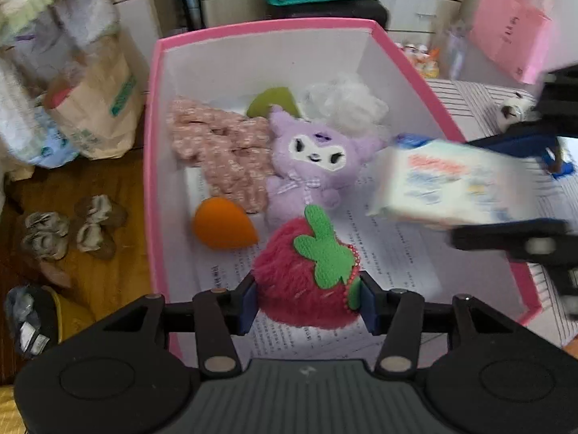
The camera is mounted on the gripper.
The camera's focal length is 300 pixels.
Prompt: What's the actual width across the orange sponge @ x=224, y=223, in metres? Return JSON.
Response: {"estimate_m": 0.053}

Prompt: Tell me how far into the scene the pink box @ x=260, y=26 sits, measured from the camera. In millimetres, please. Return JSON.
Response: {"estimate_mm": 226}

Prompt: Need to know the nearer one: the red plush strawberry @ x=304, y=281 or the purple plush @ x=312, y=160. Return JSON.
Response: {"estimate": "red plush strawberry"}

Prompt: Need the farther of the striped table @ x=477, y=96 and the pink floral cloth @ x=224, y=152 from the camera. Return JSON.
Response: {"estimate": "striped table"}

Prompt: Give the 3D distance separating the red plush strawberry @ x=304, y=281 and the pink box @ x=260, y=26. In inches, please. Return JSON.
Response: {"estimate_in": 8.5}

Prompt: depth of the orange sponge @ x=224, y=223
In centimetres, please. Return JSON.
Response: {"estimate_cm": 22.1}

